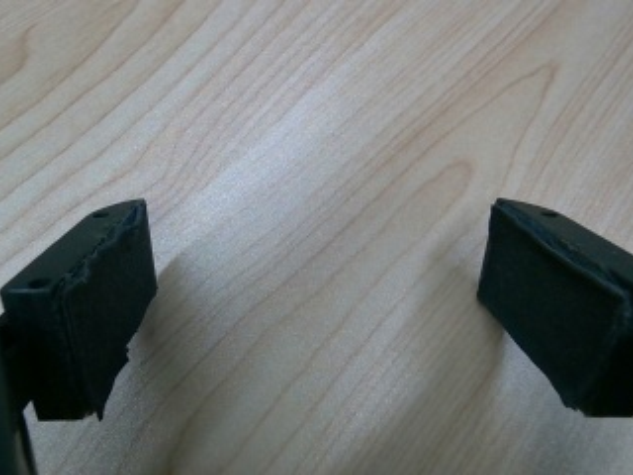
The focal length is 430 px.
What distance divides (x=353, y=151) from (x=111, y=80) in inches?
2.95

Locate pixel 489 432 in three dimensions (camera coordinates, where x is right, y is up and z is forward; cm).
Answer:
(3.6, -4.1, 9.2)

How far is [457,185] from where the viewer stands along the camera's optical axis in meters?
0.116

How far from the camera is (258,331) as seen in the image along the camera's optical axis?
9.7 cm

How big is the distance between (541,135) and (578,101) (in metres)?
0.019

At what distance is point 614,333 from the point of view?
0.064 meters

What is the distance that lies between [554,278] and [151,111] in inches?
4.22

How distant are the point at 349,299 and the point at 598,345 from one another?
1.94 inches

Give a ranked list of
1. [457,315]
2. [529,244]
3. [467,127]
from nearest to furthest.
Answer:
[529,244] → [457,315] → [467,127]

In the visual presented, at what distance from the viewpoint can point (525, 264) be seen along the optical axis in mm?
81

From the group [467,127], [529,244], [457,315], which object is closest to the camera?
[529,244]

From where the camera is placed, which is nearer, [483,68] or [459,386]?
[459,386]

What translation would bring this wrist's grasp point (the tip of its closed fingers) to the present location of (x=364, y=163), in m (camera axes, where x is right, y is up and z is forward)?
(0.011, 0.028, 0.003)

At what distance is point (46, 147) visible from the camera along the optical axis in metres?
0.113

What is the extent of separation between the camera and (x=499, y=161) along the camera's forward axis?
12.0 centimetres

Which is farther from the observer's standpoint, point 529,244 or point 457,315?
point 457,315

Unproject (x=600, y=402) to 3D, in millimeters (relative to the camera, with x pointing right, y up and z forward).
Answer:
(44, -26, 69)

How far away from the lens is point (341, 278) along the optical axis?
0.340 ft

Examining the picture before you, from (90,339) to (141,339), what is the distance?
0.094ft

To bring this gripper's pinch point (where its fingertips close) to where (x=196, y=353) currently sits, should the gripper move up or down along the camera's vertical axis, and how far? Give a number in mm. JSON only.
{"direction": "down", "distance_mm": 18}

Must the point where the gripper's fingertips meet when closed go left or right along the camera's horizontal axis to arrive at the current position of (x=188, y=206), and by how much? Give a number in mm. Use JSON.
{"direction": "left", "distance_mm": 35}

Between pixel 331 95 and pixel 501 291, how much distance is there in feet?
0.237

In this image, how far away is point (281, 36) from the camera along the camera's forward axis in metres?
0.135

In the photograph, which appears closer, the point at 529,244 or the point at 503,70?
the point at 529,244

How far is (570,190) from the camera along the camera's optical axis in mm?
118

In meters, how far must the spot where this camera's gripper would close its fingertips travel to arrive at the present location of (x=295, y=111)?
0.045

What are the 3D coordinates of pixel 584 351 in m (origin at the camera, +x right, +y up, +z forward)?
(0.041, -0.018, 0.069)
